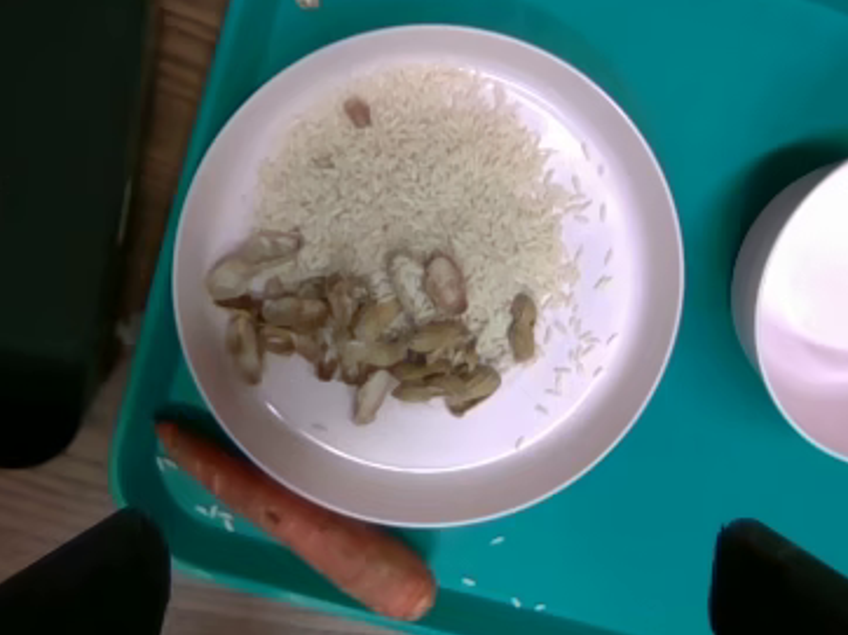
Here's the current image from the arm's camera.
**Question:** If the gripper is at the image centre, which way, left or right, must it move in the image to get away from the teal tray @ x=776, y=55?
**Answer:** left

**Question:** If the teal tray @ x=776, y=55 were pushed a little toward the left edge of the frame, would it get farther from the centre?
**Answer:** no

